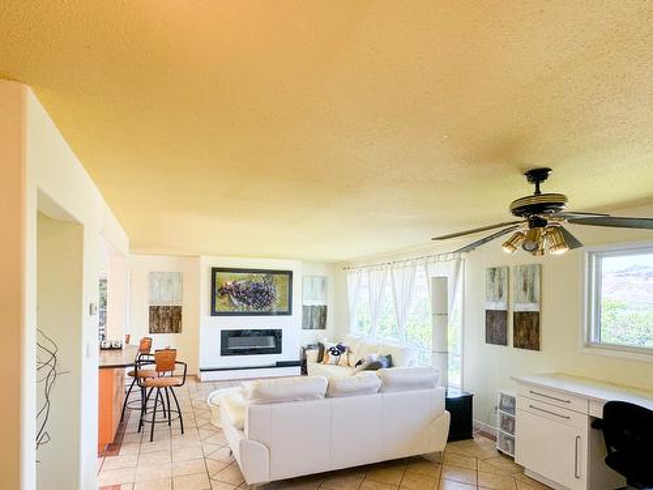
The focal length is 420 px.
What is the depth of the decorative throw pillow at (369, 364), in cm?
614.8
